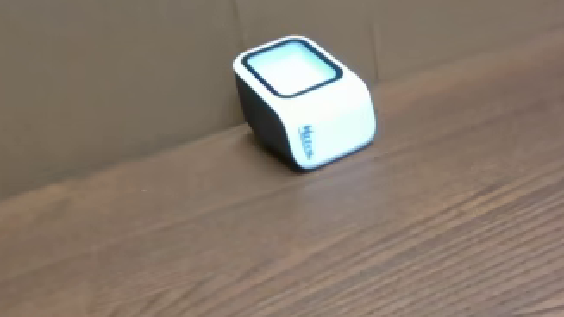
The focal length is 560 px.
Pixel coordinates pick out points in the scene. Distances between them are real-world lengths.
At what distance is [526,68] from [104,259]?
0.48m

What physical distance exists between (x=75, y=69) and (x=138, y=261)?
9.87 inches

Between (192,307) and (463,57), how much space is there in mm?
474

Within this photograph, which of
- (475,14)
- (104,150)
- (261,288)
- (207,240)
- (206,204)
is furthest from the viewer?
(475,14)

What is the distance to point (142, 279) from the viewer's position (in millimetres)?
411

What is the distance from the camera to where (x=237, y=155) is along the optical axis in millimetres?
574

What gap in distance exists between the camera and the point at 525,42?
706mm

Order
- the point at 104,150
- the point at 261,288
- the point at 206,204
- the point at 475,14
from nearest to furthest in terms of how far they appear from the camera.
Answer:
the point at 261,288
the point at 206,204
the point at 104,150
the point at 475,14

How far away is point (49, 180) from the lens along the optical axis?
616 millimetres

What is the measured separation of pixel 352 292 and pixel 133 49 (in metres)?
0.36

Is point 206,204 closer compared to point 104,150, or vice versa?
point 206,204

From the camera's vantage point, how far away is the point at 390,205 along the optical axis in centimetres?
44.8

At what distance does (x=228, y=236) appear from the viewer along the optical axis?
1.455 ft

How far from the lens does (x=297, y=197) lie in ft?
1.58

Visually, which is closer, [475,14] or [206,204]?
[206,204]

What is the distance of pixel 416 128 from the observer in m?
0.56

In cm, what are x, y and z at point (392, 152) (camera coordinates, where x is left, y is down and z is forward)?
(-9.6, -0.4, 52.5)

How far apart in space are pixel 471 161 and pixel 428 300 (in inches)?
6.85

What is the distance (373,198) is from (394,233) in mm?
51

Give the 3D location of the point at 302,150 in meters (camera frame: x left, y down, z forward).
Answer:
(-0.016, -0.006, 0.507)

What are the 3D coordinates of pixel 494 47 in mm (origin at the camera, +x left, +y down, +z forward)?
(-246, -130, 715)

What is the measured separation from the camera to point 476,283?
0.36m

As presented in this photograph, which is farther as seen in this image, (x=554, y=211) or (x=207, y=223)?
(x=207, y=223)
